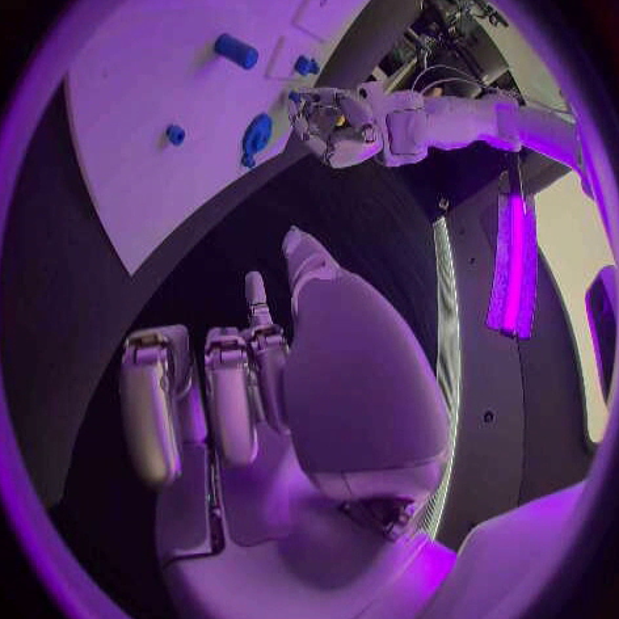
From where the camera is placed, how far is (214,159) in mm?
191

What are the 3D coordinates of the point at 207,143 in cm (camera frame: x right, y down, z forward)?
(-12.4, -16.4, 15.9)

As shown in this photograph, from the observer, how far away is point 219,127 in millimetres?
156

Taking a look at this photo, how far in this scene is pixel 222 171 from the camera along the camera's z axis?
0.744 ft

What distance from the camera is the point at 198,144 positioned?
147mm

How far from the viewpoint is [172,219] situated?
0.189 m

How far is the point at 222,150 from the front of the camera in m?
0.192

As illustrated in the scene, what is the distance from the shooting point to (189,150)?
14.0 centimetres

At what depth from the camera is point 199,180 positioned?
0.194 meters

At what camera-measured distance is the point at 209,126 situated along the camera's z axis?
0.461ft
